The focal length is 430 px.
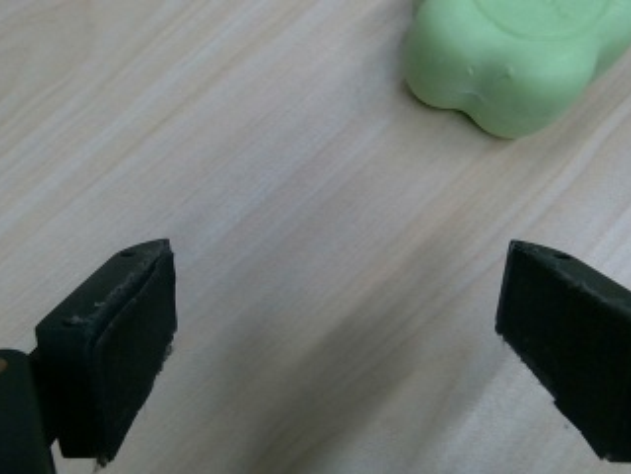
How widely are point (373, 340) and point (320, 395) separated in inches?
0.89

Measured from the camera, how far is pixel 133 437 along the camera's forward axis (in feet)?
0.405

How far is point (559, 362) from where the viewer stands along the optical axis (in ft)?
0.263

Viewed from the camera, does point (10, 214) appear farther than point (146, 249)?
Yes

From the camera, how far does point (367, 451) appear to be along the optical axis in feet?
0.402

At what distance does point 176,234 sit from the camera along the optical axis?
0.452ft

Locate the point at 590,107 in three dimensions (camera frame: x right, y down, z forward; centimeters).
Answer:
(9.3, -4.4, 14.8)

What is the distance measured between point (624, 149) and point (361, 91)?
88 millimetres

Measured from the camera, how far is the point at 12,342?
0.130m

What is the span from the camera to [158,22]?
0.516 ft

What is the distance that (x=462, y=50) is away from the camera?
0.118 metres

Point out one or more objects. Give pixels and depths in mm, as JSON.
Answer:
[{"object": "soap", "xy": [521, 52], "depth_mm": 115}]

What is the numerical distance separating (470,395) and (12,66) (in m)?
0.193

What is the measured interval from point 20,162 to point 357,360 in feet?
0.432

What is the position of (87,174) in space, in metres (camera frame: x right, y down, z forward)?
(-0.078, -0.021, 0.143)

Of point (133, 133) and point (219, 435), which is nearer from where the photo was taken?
point (219, 435)

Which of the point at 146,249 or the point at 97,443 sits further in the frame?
the point at 146,249

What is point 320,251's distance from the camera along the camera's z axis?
136mm
